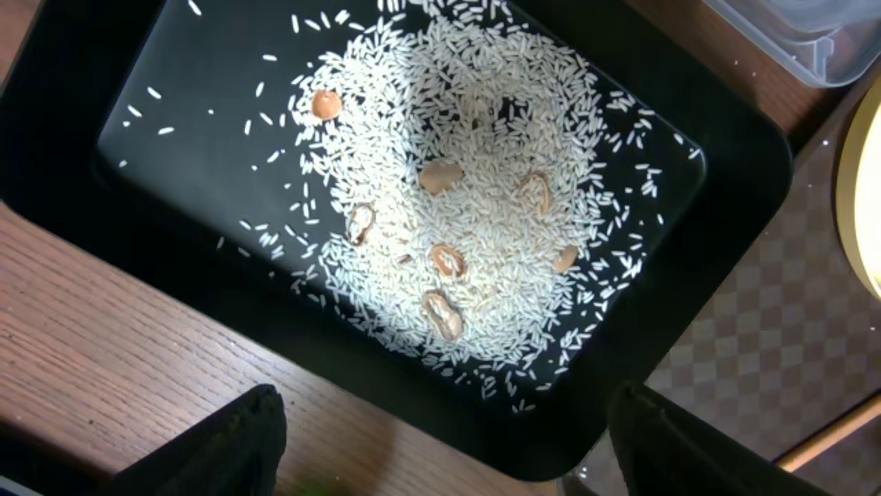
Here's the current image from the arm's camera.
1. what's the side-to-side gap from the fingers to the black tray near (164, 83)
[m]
left: 0.121 m
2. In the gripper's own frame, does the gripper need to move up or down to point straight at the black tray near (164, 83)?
up
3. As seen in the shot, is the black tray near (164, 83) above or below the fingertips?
above
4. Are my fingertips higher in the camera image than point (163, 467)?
yes
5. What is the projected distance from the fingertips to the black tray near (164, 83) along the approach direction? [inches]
5.2 in
